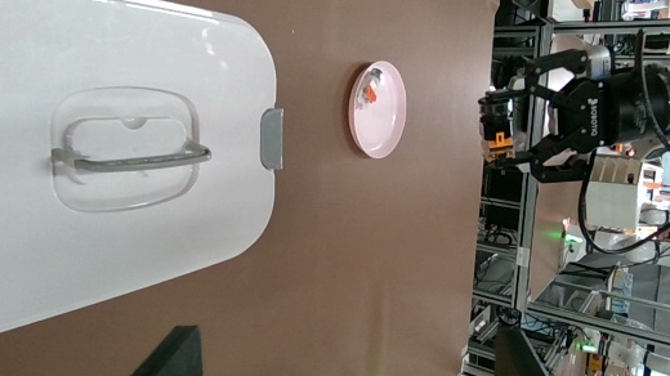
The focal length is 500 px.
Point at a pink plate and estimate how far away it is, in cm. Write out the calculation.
Pixel: (379, 93)
Edge pixels: (377, 62), (377, 157)
Size in the image = 157 - 62 = 95 px
True size ≈ 18.1 cm
Depth = focal length · true size / size in the image = 500 · 18.1 / 95 = 95.3 cm
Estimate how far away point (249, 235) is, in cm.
51.4
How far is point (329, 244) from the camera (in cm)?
88.4
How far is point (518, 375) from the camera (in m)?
0.121
